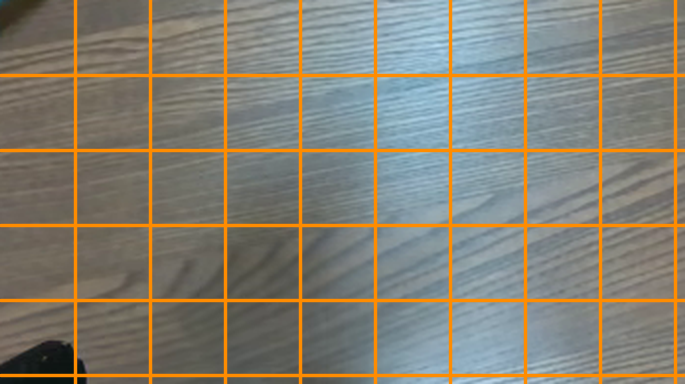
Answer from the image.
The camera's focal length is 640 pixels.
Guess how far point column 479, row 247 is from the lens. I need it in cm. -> approximately 44.0 cm
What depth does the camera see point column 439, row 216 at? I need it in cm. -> approximately 44.0 cm
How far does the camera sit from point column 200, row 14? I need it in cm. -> approximately 43.5 cm
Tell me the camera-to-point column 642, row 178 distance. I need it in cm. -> approximately 43.6 cm
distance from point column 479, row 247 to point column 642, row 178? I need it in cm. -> approximately 12.6 cm
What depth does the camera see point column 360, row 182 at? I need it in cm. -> approximately 43.9 cm
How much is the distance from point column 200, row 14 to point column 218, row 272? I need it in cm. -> approximately 17.5 cm
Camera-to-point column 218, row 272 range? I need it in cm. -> approximately 44.4 cm
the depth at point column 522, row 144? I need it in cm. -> approximately 43.6 cm
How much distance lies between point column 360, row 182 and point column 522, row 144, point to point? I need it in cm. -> approximately 11.5 cm
